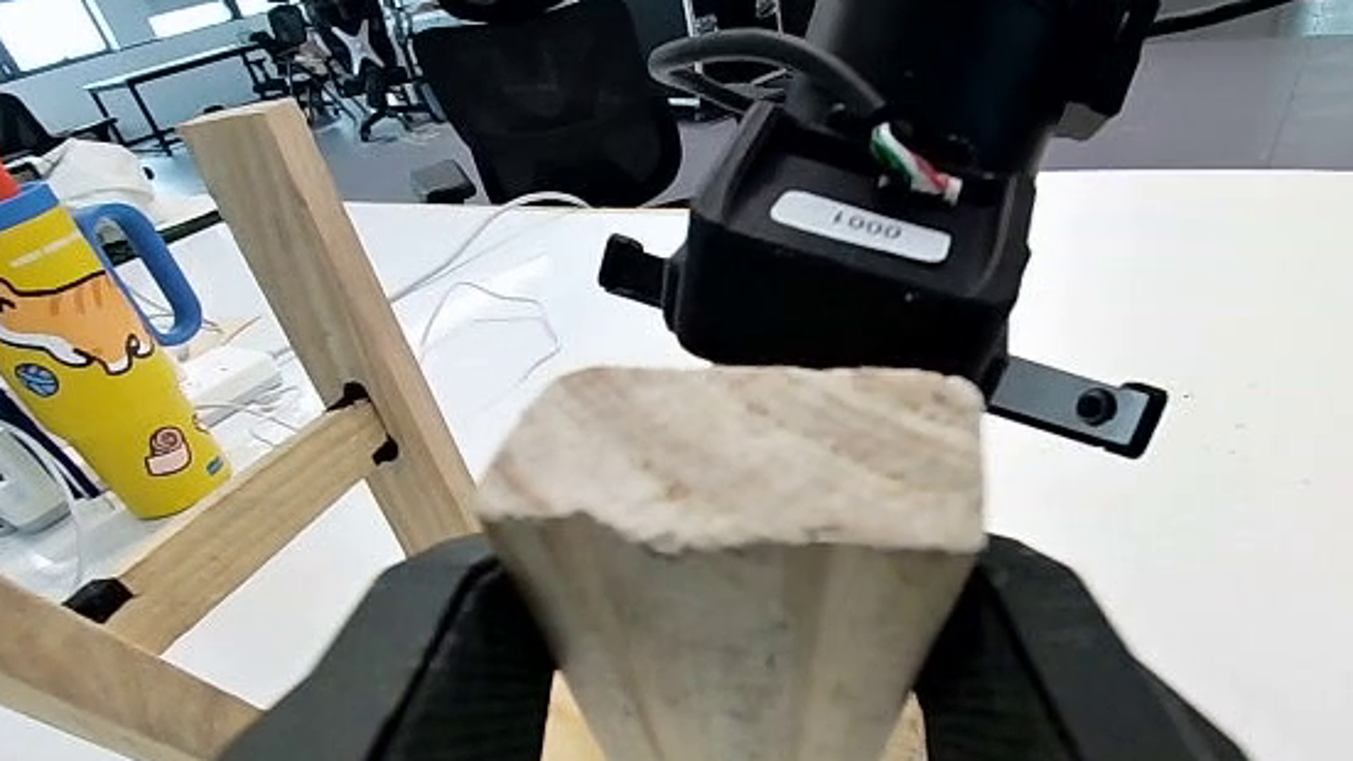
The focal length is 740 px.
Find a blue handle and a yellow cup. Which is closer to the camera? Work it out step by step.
Blue handle: pixel (141, 231), depth ~ 50.6 cm
Yellow cup: pixel (20, 273), depth ~ 41.7 cm
Depths: 41.7 < 50.6
Closer: yellow cup
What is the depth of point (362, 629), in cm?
6.7
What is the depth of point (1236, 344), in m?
0.437
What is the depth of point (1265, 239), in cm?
52.8
